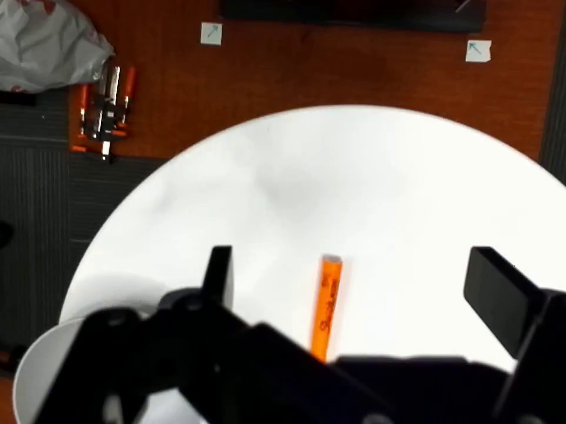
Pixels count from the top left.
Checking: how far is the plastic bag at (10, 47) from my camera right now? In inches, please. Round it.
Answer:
approx. 35 in
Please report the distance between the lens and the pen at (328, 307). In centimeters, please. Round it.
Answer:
approx. 42 cm
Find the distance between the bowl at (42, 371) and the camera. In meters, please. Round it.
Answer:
approx. 0.40 m
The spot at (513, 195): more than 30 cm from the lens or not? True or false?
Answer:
true
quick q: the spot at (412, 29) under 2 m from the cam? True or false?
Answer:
true
